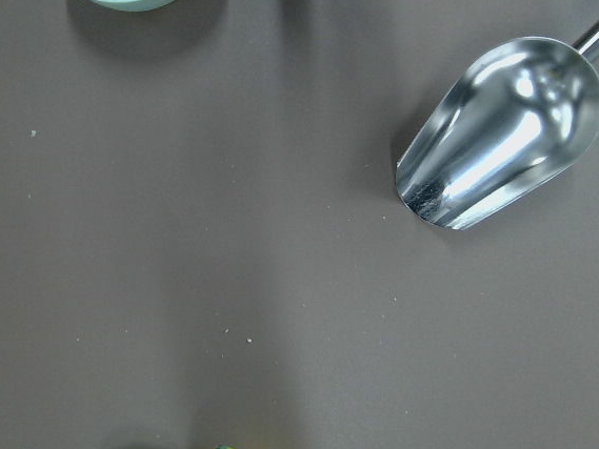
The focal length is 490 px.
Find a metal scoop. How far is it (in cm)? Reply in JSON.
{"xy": [518, 119], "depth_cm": 35.3}
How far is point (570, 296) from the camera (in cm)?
37.0
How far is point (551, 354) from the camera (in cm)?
36.9
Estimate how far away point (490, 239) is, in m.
0.376
